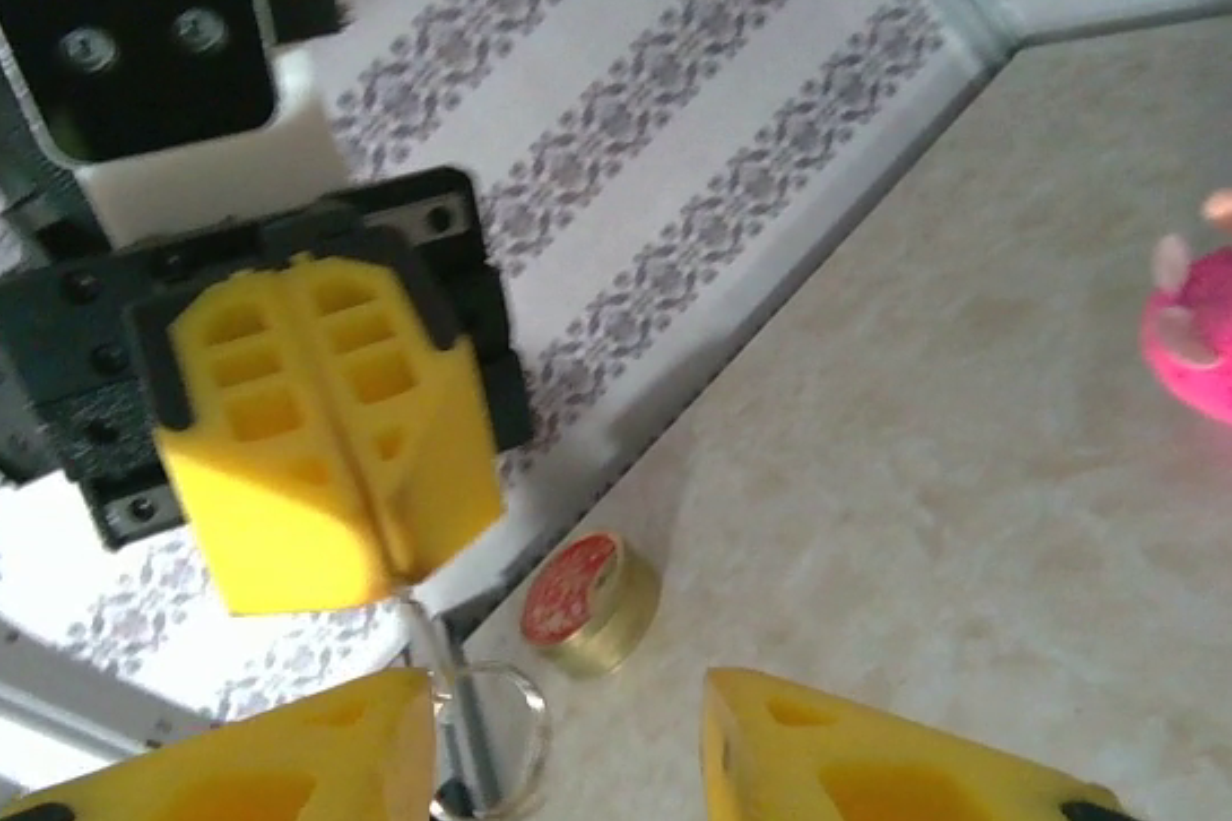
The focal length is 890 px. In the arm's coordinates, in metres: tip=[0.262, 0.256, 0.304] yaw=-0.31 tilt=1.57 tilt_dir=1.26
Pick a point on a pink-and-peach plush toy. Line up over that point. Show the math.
Pink-and-peach plush toy: pixel (1212, 329)
Where the gripper would land: below the image
Error right in the image ≈ 0.155 m
Error up in the image ≈ 0.257 m
Image right, in the arm's axes = (cos(yaw), sin(yaw)) = (cos(-0.31), sin(-0.31)) = (0.952, -0.305)
Image up, in the arm's axes = (-sin(yaw), cos(yaw)) = (0.305, 0.952)
Move = error right × image right + error up × image up = 0.155 × (0.952, -0.305) + 0.257 × (0.305, 0.952) = (0.226, 0.197) m
Target = tip + move = (0.262, 0.256) + (0.226, 0.197) = (0.488, 0.453) m
Length of the move = √(0.226² + 0.197²) = 0.300 m
Already lined up (within 0.02 m)? 0.300 ≥ 0.02, so no
